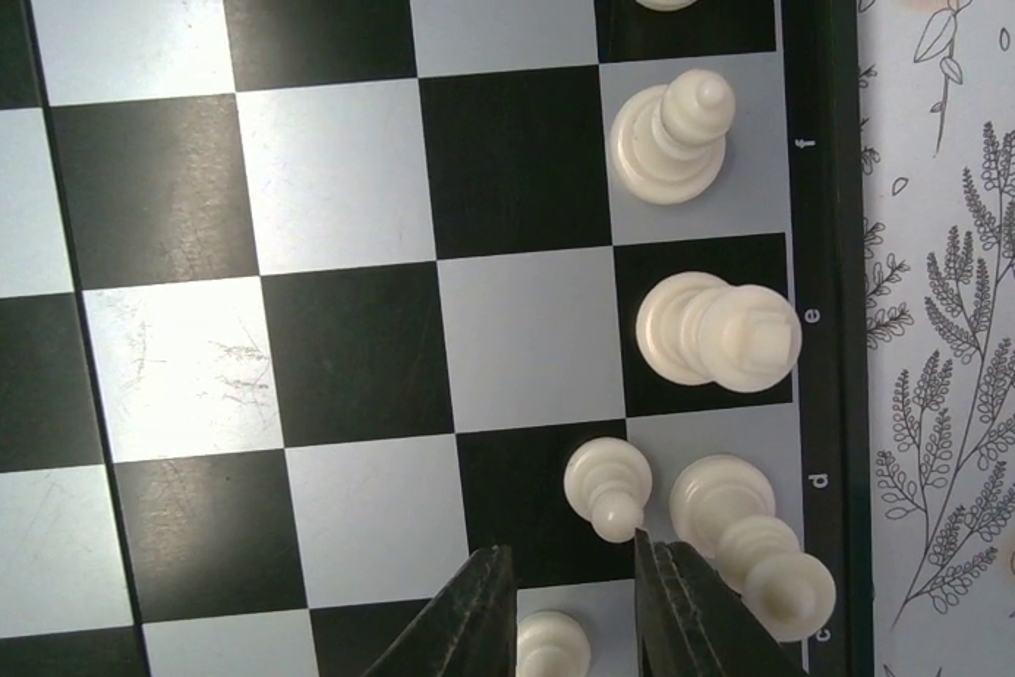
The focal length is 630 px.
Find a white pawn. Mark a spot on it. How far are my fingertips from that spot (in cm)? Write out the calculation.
Where the fingertips would meet: pixel (589, 581), depth ≈ 9.5 cm
White pawn: pixel (671, 123), depth ≈ 8.2 cm
Forward = object depth - fingertip depth = 8.2 - 9.5 = -1.3 cm
Right of the fingertips ≈ 1.0 cm
Down from the fingertips ≈ -6.4 cm
Straight-line distance = √(forward² + right² + down²) = √((-1.3)² + 1.0² + (-6.4)²) = 6.6 cm
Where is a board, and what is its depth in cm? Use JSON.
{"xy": [312, 249], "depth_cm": 11.2}
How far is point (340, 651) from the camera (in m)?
0.121
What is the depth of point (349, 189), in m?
0.111
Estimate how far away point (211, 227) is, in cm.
11.1
